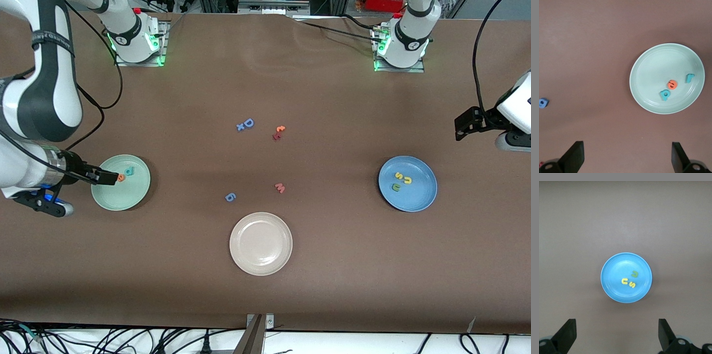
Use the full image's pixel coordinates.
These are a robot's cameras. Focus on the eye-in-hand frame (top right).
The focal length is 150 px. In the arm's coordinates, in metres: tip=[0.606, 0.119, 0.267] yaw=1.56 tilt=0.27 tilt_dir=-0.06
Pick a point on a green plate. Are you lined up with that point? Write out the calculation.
Green plate: at (667, 79)
Spot straight below the gripper: (635, 76)
Gap right in the image ~ 0.088 m
Gap up in the image ~ -0.010 m
Image right, in the arm's axes = (cos(yaw), sin(yaw)) = (cos(1.56), sin(1.56)) = (0.011, 1.000)
Image up, in the arm's axes = (-sin(yaw), cos(yaw)) = (-1.000, 0.011)
Move = gap right * image right + gap up * image up = 0.088 * (0.011, 1.000) + (-0.010) * (-1.000, 0.011) = (0.011, 0.088) m
New position = tip + move = (0.606, 0.119) + (0.011, 0.088) = (0.617, 0.207) m
Length of the move = sqrt(0.011**2 + 0.088**2) = 0.089 m
Lined up (within 0.02 m)? 0.089 >= 0.02, so no
